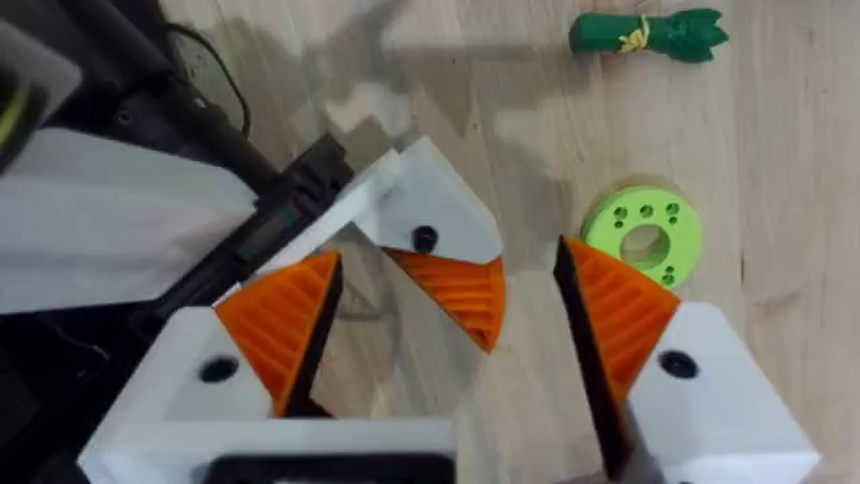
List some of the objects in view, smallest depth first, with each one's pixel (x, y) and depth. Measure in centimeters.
1. dark green bundle: [688, 36], 32.5 cm
2. lime green plastic ring: [673, 256], 37.8 cm

